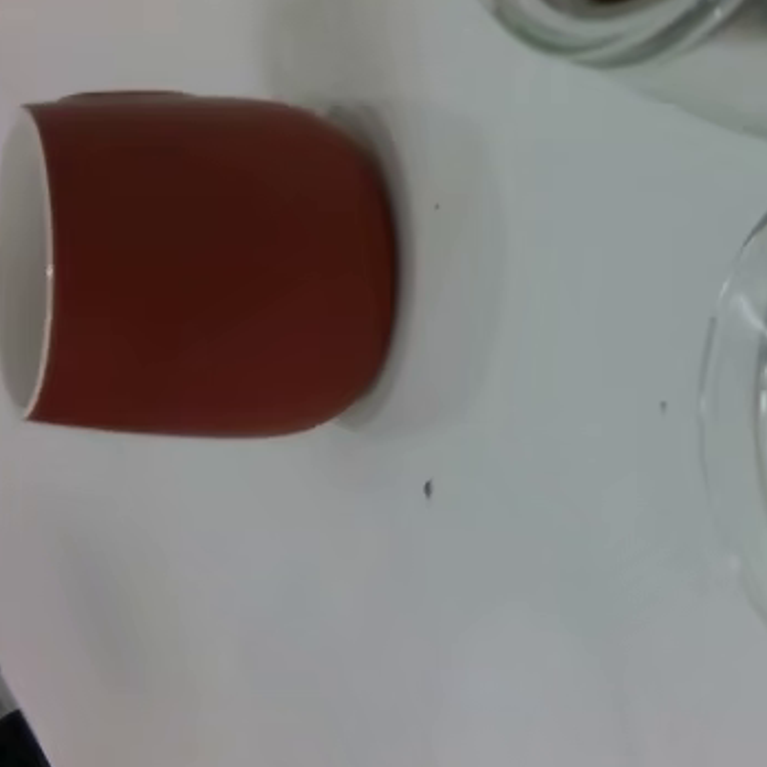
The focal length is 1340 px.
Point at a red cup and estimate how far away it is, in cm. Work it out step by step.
Position in the image: (192, 250)
Opposite edges: (183, 432), (202, 97)
Span in pixels = sqrt((202 - 183)^2 + (432 - 97)^2) = 336 px
Real span ≈ 8.7 cm
Depth = focal length * real span / span in pixels = 1340 * 8.7 / 336 = 34.7 cm
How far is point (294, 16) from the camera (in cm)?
41.6
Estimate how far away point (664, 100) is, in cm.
25.8
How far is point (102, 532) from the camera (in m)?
0.639
